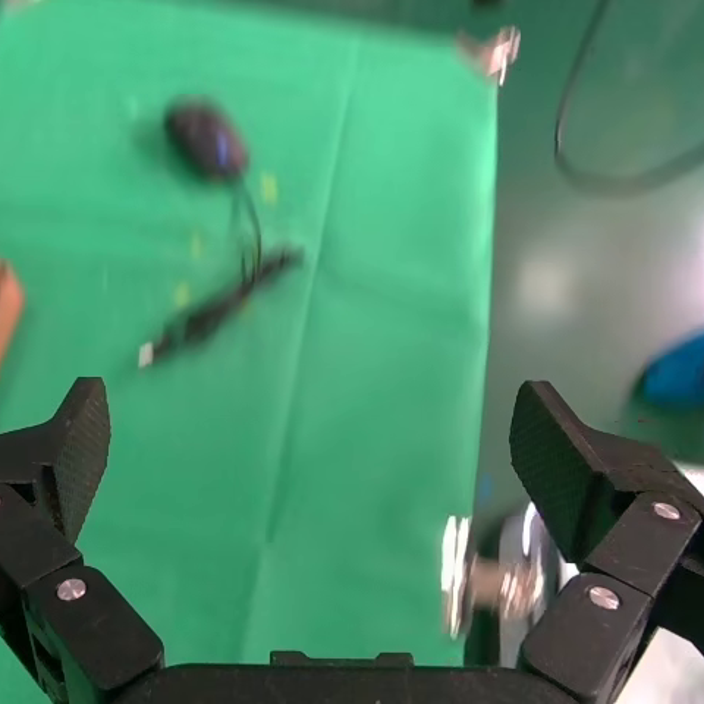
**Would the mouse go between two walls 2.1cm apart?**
no

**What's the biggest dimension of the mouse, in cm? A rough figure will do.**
9

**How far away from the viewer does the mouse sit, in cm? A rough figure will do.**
57

